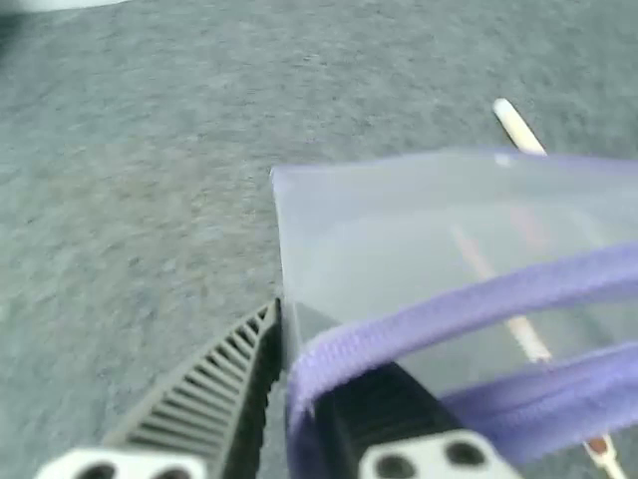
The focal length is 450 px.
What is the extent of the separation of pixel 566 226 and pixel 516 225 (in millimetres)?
27

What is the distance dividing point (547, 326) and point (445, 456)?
19.8 cm

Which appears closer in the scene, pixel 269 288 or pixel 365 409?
pixel 365 409

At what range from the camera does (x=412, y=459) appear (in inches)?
2.83

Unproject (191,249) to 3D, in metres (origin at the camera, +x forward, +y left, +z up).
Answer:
(0.268, 0.074, -0.006)

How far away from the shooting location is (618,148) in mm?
301

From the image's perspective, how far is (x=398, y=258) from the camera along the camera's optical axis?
24.1cm

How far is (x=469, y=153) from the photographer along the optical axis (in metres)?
0.293

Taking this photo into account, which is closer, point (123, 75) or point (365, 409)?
point (365, 409)

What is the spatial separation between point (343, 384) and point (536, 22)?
0.385 meters

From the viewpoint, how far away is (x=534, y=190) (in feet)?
0.880

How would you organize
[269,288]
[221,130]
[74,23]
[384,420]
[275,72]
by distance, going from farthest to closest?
[74,23] → [275,72] → [221,130] → [269,288] → [384,420]

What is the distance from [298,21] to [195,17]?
8.8 cm

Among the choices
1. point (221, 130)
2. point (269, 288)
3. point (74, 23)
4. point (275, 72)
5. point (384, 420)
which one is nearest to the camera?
point (384, 420)

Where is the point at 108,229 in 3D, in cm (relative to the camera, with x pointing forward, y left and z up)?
(27.7, 12.8, 0.6)

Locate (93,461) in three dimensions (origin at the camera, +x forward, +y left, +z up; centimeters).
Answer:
(7.1, 3.5, -3.5)

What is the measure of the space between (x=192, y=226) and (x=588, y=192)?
237 mm

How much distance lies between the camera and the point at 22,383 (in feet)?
0.758

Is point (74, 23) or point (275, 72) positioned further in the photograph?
point (74, 23)

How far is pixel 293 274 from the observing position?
24.2cm

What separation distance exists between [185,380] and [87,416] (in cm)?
16.0

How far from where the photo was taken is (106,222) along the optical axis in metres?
0.280

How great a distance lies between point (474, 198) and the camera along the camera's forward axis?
266 millimetres
